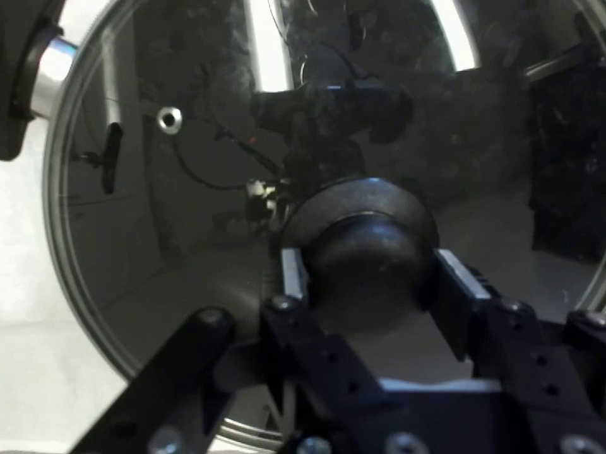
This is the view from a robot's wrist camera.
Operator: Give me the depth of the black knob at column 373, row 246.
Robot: About 15cm.
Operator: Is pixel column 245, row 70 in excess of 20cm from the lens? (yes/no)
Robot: No.
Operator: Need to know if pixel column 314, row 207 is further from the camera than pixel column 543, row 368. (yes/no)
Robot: Yes.
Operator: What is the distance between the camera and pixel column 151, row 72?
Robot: About 17cm.
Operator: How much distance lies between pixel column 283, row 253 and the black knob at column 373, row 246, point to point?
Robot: About 3cm.
